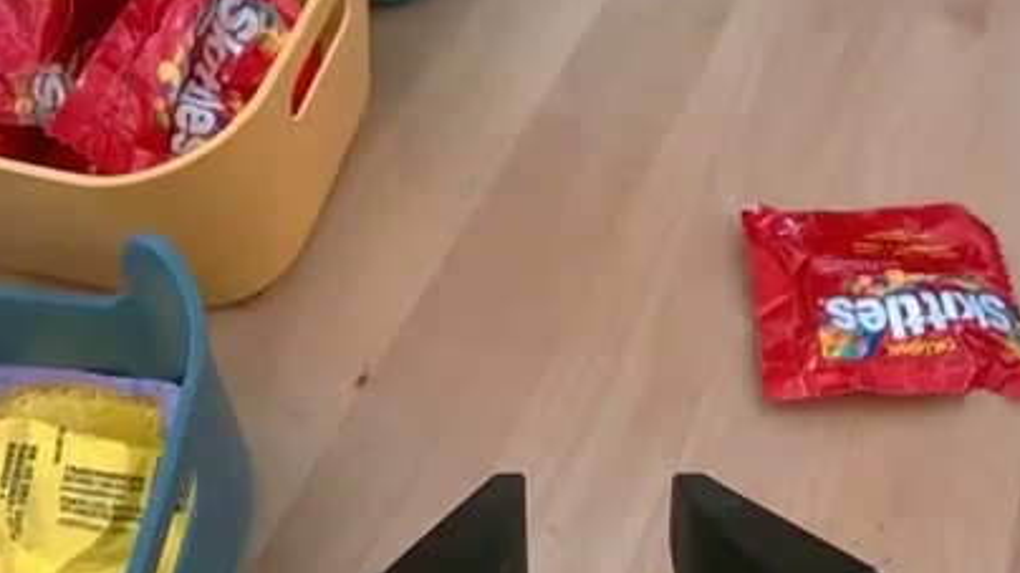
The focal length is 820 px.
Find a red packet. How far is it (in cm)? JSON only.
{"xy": [887, 311], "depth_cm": 23.8}
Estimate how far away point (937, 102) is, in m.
0.30
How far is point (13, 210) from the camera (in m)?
0.21
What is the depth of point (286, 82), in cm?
20.9
